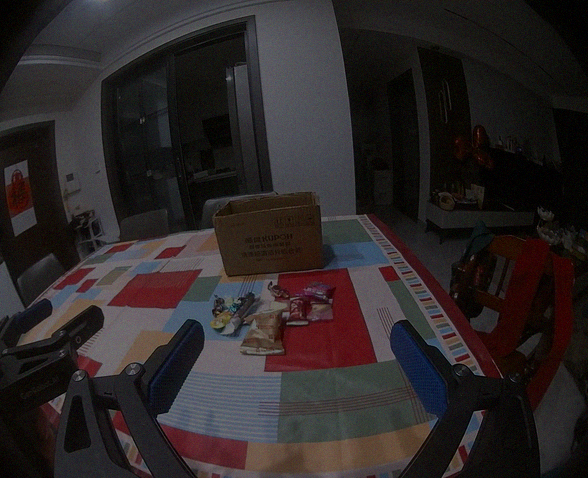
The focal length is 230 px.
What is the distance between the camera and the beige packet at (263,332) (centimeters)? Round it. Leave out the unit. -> 31
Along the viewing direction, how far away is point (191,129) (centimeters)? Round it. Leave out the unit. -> 314
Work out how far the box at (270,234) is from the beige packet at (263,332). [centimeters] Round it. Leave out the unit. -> 23
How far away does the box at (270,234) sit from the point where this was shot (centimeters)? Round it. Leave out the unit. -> 48
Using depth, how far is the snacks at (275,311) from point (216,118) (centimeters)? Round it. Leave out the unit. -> 381
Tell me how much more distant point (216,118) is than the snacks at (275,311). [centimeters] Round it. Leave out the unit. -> 273
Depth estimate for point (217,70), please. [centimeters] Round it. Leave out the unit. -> 243
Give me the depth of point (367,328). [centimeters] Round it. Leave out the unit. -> 34
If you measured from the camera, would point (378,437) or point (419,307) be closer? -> point (378,437)
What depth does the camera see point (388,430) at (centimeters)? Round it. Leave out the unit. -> 18
